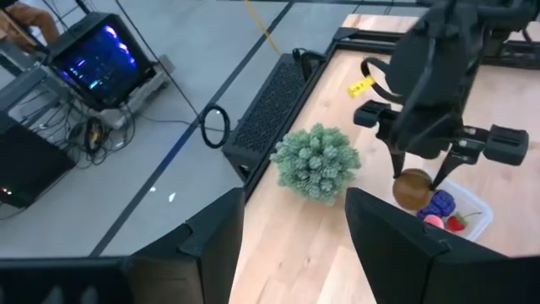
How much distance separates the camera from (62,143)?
2.216 m

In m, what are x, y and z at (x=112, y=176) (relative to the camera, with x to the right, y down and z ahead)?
(-1.135, 0.159, 1.931)

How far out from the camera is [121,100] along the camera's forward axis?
85.16 inches

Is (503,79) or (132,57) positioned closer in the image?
(503,79)

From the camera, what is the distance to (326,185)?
45.5 centimetres

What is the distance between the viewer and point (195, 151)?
1875mm

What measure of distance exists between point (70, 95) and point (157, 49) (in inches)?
40.35

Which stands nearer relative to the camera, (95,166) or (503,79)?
(503,79)

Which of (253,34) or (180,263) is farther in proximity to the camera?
(253,34)

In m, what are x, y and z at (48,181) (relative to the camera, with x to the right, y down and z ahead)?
(-1.698, 0.202, 2.050)

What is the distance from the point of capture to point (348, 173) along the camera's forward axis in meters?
0.475

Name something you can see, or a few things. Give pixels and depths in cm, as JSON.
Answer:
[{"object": "pale-green spiky ball", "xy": [316, 163], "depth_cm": 44.3}]

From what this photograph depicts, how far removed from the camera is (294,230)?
0.527 meters

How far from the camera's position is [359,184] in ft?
1.806

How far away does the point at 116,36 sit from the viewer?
79.32 inches

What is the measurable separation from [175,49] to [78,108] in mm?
1065

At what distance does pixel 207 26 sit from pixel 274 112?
2246mm

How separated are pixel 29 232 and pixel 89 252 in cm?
59.3
